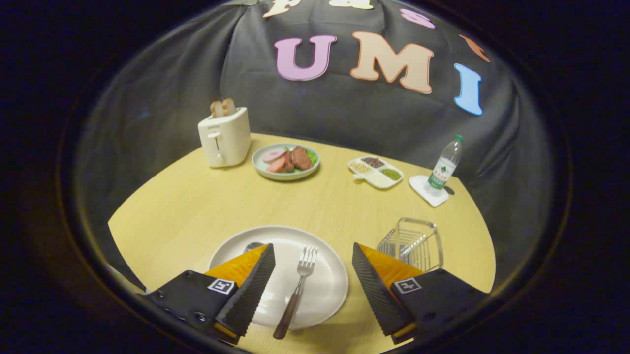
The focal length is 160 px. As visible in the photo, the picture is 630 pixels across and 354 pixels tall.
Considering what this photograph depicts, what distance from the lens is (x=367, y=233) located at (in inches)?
11.89

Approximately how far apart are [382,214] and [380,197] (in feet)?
0.227

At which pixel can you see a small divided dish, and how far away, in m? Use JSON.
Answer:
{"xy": [376, 171], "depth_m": 0.495}

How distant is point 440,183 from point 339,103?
51.2 centimetres

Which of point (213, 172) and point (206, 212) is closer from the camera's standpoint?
point (206, 212)

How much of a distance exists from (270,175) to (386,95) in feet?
1.804

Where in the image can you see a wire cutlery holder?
(412,243)

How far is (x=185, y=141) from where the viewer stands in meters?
0.640

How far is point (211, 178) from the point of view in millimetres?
410

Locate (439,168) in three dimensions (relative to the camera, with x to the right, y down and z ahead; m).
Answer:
(0.357, -0.049, 0.377)

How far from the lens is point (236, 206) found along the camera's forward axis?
1.081 feet

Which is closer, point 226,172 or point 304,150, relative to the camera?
point 226,172

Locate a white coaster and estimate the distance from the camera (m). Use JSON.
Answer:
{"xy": [428, 190], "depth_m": 0.427}

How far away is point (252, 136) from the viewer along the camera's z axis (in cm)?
70.5

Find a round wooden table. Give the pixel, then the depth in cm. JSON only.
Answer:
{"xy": [196, 206], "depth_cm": 30.6}

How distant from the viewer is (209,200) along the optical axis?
33.1cm

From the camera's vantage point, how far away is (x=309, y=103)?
24.27 inches

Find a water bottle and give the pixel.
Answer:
(446, 166)

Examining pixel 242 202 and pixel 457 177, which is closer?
pixel 242 202

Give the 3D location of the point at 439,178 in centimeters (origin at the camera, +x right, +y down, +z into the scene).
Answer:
(36.0, -1.6, 38.4)

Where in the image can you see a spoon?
[252, 246]

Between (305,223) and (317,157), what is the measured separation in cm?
28.0

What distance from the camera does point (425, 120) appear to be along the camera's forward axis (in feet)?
1.663
